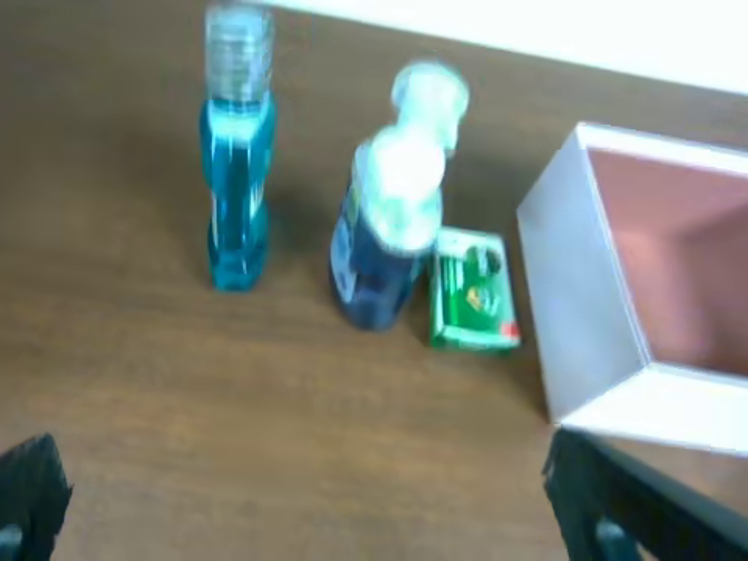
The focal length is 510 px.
the small green packet @ (471, 289) est. width ... 6 centimeters
nearer the camera, the small green packet @ (471, 289) or the blue mouthwash bottle @ (237, 156) ... the blue mouthwash bottle
measured depth of the white cap @ (433, 95) ... 24 centimeters
